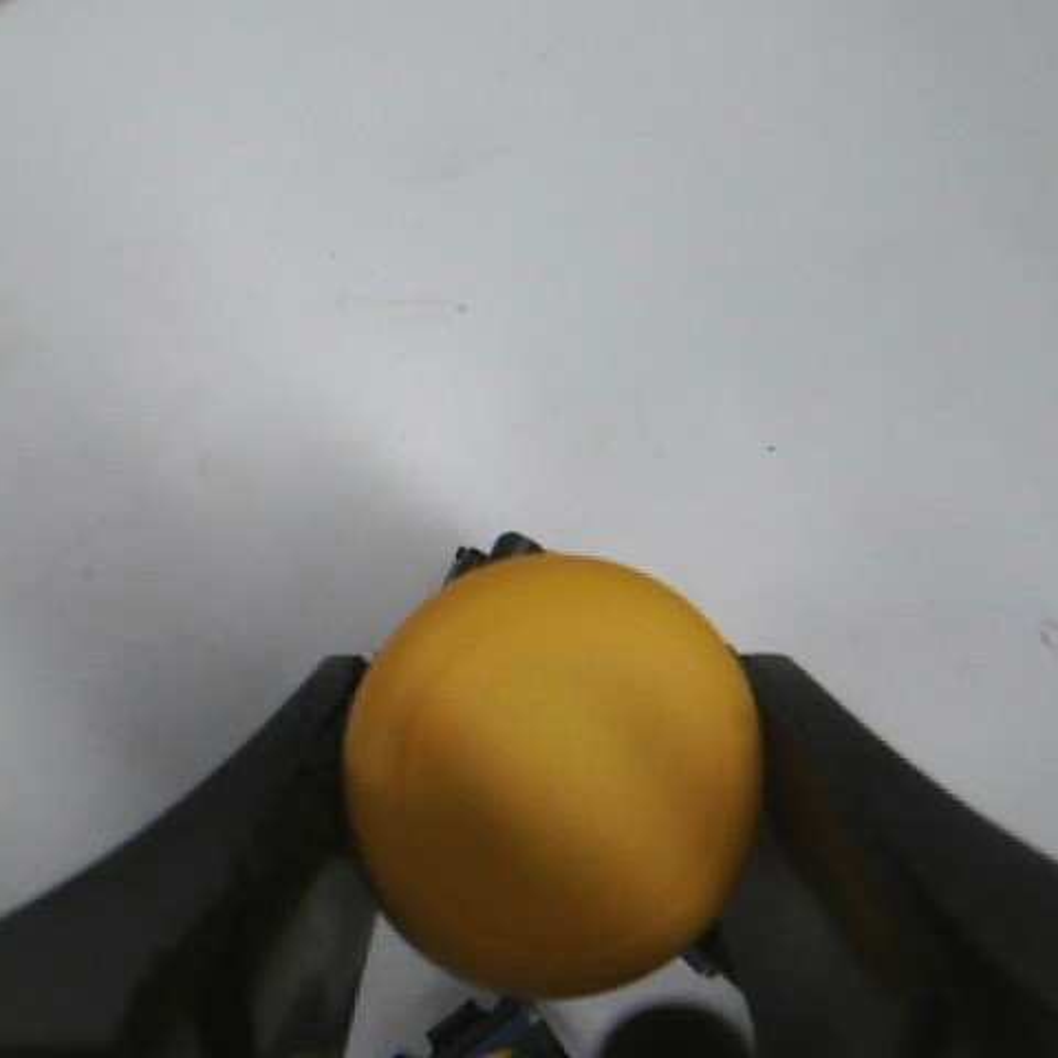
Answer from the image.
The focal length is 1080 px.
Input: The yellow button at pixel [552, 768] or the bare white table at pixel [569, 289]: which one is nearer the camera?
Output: the yellow button
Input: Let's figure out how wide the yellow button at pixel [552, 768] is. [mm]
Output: 39 mm
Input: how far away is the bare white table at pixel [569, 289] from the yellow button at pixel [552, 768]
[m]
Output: 0.132 m
